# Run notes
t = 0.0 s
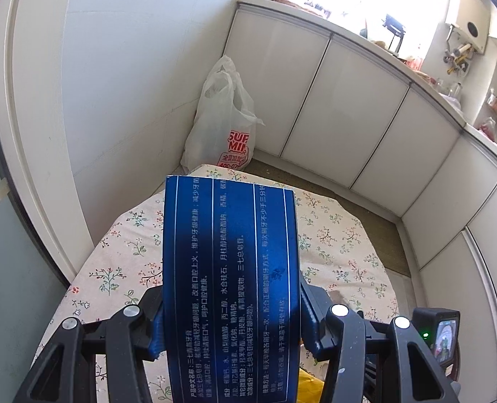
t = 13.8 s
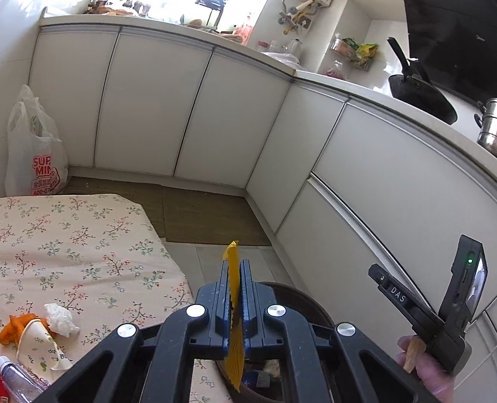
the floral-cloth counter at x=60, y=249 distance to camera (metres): 0.30
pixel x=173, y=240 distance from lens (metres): 0.82
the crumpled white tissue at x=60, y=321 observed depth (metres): 0.19
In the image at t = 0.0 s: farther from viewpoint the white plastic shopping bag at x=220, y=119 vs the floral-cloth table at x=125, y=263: white plastic shopping bag
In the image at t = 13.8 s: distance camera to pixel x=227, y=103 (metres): 0.92
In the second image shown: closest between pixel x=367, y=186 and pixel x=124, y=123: pixel x=367, y=186
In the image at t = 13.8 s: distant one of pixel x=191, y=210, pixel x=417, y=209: pixel x=191, y=210
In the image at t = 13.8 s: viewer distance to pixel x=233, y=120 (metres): 0.98
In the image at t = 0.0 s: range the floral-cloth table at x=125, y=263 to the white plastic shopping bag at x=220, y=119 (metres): 0.63
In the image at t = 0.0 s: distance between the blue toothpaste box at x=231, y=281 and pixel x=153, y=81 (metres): 0.56
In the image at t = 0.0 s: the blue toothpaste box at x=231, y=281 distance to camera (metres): 0.08
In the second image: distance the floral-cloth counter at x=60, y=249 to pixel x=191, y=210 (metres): 0.72
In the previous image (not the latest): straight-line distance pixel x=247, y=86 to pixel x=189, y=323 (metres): 0.97
